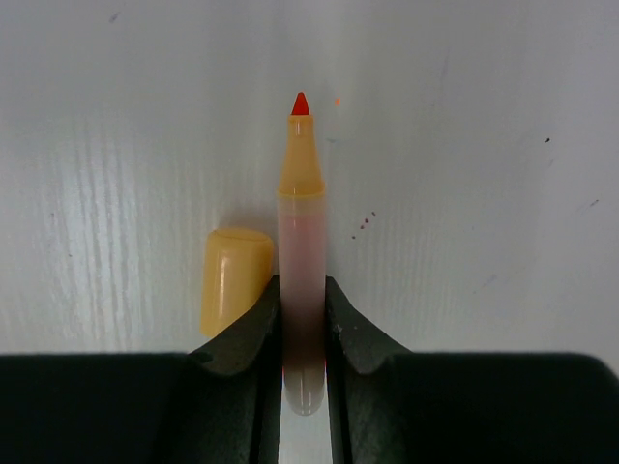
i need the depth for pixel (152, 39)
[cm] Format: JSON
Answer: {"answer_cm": 12.4}
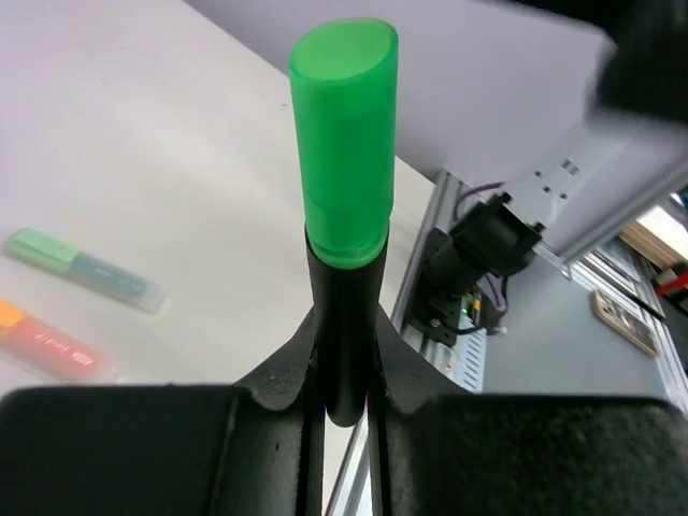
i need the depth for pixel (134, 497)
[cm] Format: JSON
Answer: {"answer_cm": 3.0}
